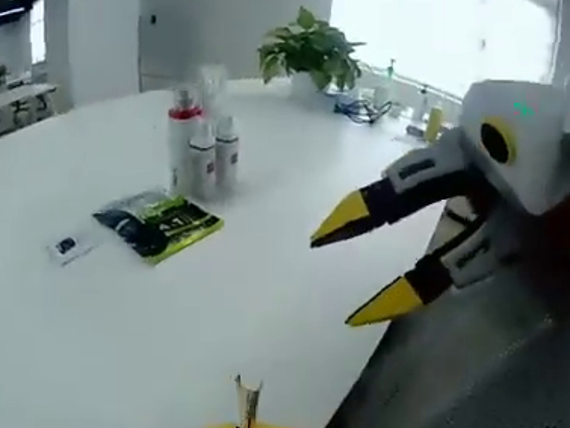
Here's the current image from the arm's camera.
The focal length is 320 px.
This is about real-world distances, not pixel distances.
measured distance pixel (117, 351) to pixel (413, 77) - 102 in
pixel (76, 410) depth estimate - 7 in
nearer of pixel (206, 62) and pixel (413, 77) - pixel (413, 77)
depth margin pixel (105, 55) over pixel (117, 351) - 83 in
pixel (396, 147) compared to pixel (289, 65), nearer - pixel (396, 147)
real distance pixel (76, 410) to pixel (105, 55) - 121 in
